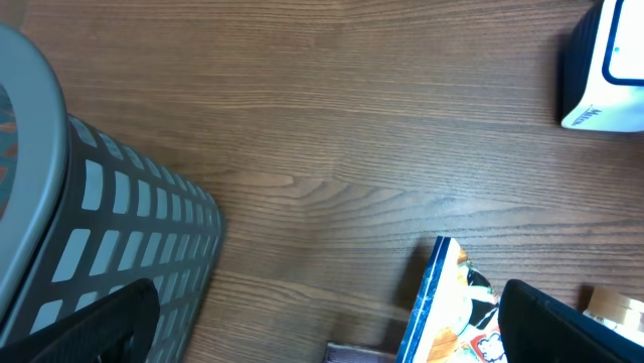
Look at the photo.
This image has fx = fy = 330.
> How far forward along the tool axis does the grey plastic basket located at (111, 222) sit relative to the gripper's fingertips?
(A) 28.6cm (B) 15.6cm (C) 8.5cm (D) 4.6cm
C
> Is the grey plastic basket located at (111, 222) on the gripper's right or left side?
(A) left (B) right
A
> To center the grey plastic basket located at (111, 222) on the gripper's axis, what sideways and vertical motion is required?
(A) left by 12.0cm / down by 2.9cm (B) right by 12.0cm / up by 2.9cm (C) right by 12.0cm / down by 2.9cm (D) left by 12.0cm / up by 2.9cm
A
